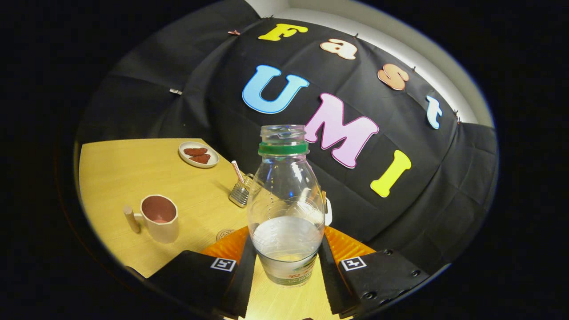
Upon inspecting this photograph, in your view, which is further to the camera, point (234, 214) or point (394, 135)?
point (394, 135)

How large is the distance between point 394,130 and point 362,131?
0.696 ft

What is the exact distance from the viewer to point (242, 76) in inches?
27.65

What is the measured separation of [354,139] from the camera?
2.192 ft

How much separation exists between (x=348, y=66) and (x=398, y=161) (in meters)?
0.689

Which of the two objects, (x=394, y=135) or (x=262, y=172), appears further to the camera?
(x=394, y=135)

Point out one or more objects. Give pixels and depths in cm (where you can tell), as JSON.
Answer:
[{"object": "bottle", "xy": [286, 209], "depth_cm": 8.7}, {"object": "cup", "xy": [159, 218]}]

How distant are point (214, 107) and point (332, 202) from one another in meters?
0.954

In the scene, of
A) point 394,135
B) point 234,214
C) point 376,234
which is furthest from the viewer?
point 376,234

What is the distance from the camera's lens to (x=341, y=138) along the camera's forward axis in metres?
0.678

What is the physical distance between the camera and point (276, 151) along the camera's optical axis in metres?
0.083

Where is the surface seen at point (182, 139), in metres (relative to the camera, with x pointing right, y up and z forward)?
(-0.642, 0.184, 0.698)

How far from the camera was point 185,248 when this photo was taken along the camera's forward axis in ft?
0.661

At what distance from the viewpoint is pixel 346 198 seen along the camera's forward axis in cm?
71.6

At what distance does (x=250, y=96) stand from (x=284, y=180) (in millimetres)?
801

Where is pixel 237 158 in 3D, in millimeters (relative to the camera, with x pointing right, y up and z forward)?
(-286, 51, 782)

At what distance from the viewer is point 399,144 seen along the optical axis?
0.633 metres

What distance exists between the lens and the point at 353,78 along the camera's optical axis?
61.6 cm
